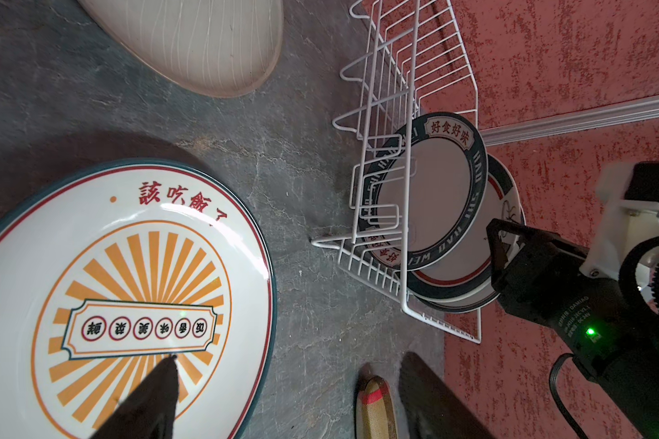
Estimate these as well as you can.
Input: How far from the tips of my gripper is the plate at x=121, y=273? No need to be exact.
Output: It's 13 cm.
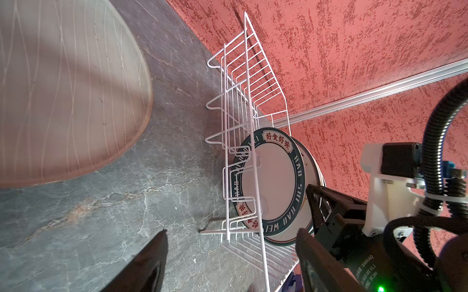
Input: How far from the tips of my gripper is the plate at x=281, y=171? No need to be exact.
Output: It's 20 cm.
